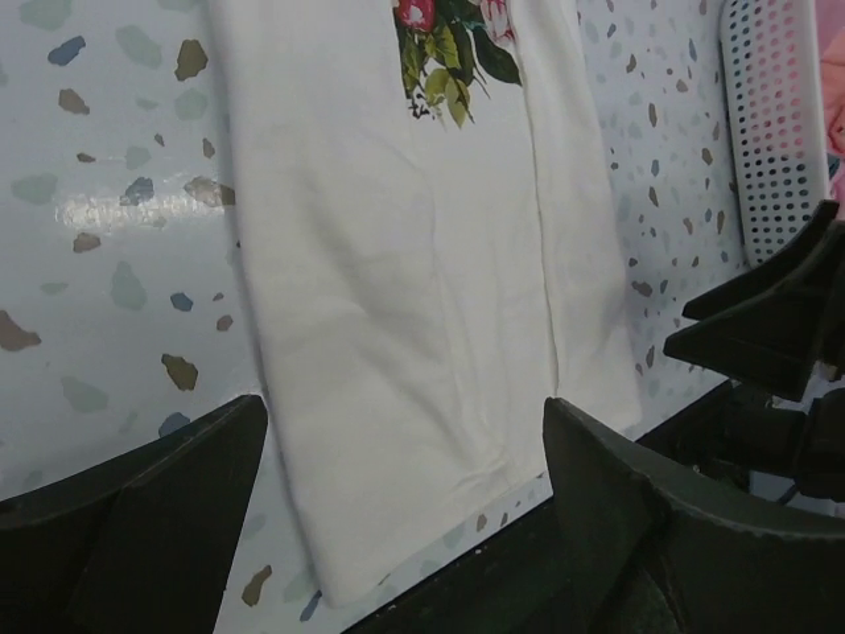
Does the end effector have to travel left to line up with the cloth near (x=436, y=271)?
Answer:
No
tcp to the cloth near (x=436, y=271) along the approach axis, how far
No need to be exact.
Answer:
Around 0.15 m
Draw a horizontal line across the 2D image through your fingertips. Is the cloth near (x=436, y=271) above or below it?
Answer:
Above
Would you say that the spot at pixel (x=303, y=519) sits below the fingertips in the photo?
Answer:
Yes
